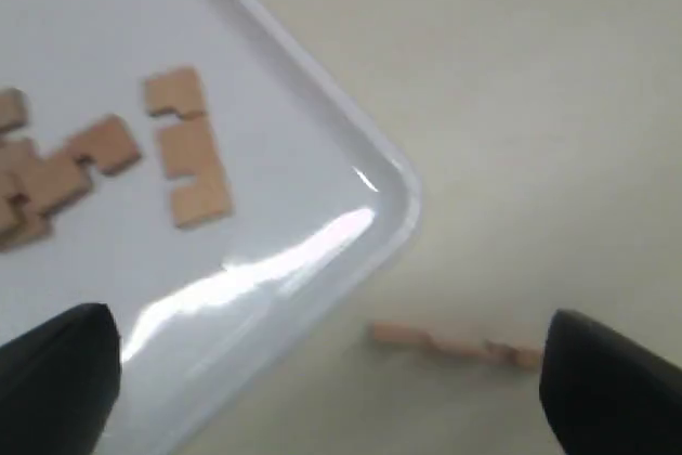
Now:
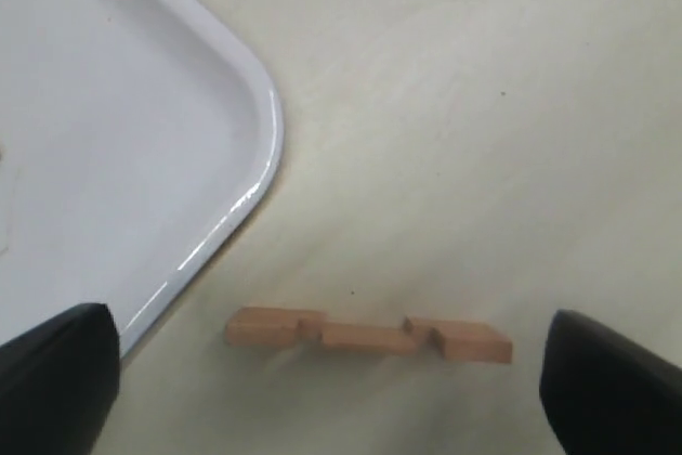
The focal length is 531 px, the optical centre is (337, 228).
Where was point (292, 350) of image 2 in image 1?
[407, 355]
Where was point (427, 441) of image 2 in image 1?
[497, 432]
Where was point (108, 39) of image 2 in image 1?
[309, 140]
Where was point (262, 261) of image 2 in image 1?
[392, 291]
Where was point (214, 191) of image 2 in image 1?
[366, 241]
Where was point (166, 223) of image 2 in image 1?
[332, 259]
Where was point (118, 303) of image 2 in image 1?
[295, 309]
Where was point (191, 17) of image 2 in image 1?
[364, 132]
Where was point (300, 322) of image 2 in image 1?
[418, 333]
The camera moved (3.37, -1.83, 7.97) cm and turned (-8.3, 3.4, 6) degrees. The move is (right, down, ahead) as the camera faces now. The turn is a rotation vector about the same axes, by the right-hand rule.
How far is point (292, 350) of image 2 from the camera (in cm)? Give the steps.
In image 1: (407, 355)
Lens distortion: small
Corrected for the turn = (407, 355) rotated by (8.3, -3.4, -6) degrees = (382, 269)
Disparity in x = 382 - 292 = 90 px
Pixels from centre = 382 - 337 = 45 px
Depth = (focal length * move right - pixels from centre * move ahead) / disparity = (531 * 3.37 - 45 * 7.97) / 90 = (1789.47 - 358.65) / 90 = 1430.82 / 90 = 15.9 cm
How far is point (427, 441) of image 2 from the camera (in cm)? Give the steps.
In image 1: (497, 432)
Lens distortion: small
Corrected for the turn = (497, 432) rotated by (8.3, -3.4, -6) degrees = (473, 330)
Disparity in y = 330 - 441 = -111 px
Pixels from centre = 330 - 228 = 102 px
Depth = (focal length * move down - pixels from centre * move ahead) / disparity = (531 * (-1.83) - 102 * 7.97) / (-111) = (-971.73 - 812.94) / (-111) = -1784.67 / (-111) = 16.1 cm
